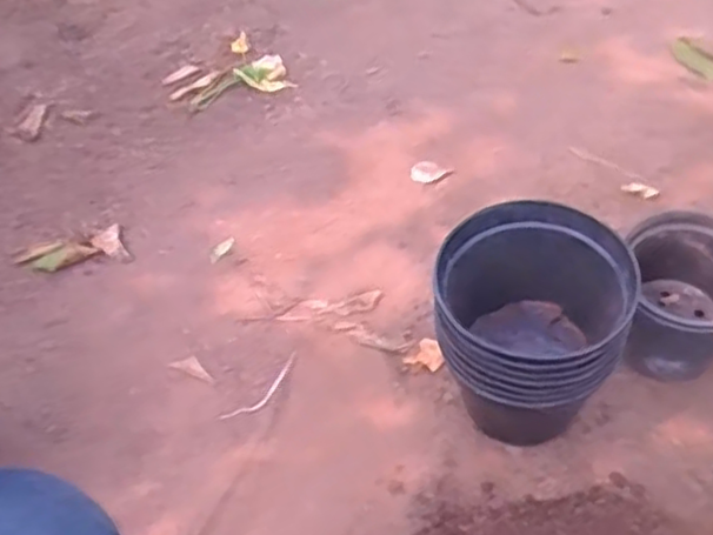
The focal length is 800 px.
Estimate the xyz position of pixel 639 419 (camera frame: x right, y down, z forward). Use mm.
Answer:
(287, 154, 779)

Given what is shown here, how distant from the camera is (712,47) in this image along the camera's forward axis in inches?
43.68

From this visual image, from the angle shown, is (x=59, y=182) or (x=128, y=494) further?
(x=59, y=182)

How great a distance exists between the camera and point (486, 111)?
105.7 cm

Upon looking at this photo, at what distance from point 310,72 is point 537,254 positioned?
1.709 ft

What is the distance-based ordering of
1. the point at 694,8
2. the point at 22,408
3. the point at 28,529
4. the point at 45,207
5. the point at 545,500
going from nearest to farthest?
the point at 28,529 < the point at 545,500 < the point at 22,408 < the point at 45,207 < the point at 694,8

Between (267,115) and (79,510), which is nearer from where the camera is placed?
(79,510)

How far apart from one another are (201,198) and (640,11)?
70.2 centimetres

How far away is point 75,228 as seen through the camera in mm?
1014

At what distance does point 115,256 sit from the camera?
0.97m

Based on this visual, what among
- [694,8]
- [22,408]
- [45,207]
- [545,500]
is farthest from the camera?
[694,8]

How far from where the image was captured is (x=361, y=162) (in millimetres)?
1027

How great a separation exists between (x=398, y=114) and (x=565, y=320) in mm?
426

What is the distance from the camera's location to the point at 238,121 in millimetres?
1090

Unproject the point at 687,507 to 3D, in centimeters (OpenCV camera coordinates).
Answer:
(31.3, 22.7, 71.7)

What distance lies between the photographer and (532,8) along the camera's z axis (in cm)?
119.3

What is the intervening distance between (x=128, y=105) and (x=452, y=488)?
690 mm

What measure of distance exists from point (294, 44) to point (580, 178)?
45.6 cm

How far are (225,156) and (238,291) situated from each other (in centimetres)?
20.9

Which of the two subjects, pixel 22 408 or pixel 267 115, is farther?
pixel 267 115

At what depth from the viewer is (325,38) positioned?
3.842ft

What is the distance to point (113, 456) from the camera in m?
0.81

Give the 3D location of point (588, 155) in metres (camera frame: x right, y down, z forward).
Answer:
(0.300, -0.144, 1.005)
